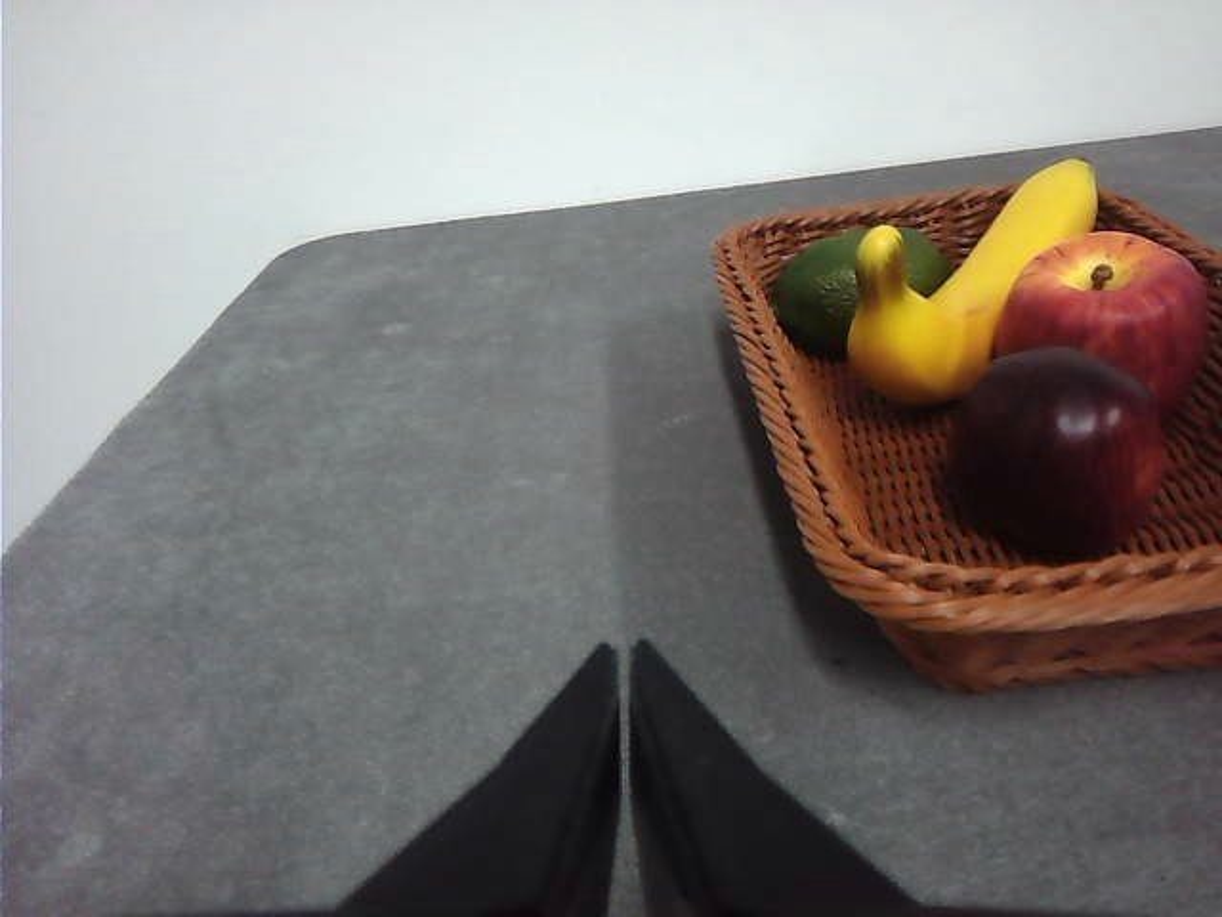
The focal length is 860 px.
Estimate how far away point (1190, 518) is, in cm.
29.4
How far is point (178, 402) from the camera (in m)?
0.48
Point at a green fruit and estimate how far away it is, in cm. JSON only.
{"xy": [831, 287], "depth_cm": 39.0}
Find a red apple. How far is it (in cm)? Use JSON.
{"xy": [1108, 308], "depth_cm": 29.8}
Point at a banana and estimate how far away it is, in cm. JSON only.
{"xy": [965, 287], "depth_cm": 36.1}
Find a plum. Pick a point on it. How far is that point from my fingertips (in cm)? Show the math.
Where the fingertips would meet: pixel (632, 668), depth ≈ 12.3 cm
Plum: pixel (1064, 453), depth ≈ 25.6 cm
Forward = object depth − fingertip depth = 25.6 − 12.3 = 13.3 cm
Right of the fingertips ≈ 12.8 cm
Down from the fingertips ≈ -3.1 cm
Distance = √(forward² + right² + down²) = √(13.3² + 12.8² + (-3.1)²) = 18.7 cm
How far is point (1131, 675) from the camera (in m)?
0.26
